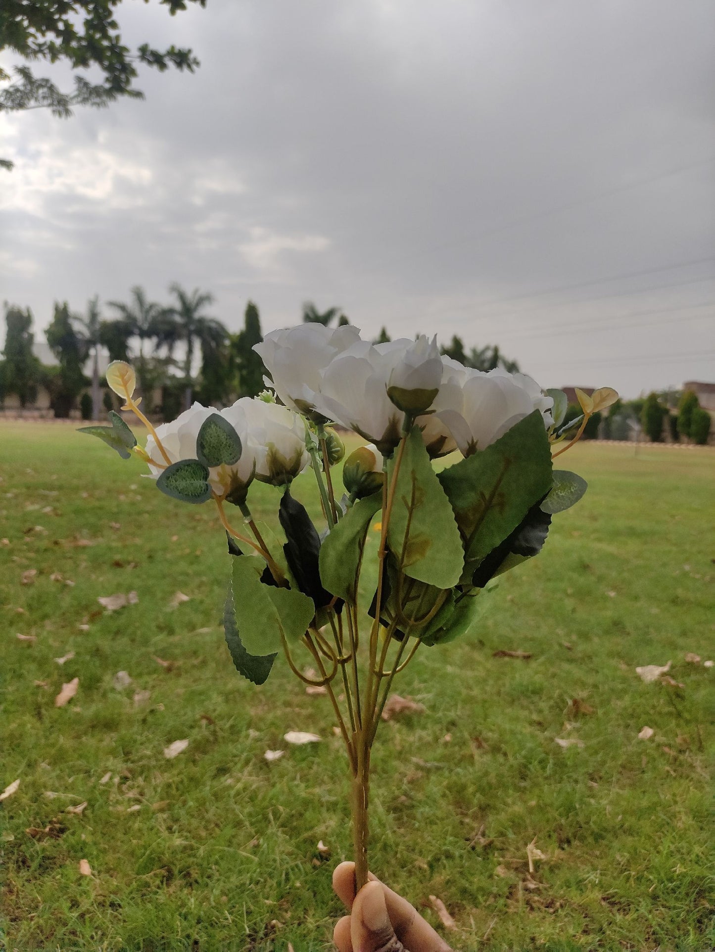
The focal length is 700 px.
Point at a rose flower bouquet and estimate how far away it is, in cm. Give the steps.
Pixel: (379, 491)
Endpoints: (226, 625), (527, 377)
Apparent size = sqrt((527 - 226)^2 + (625 - 377)^2) = 390 px
True size ≈ 17.5 cm
Distance = focal length * true size / apparent size = 700 * 17.5 / 390 = 31.4 cm
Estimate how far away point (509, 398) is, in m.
0.290
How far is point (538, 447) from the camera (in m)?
0.281
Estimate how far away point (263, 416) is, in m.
0.336
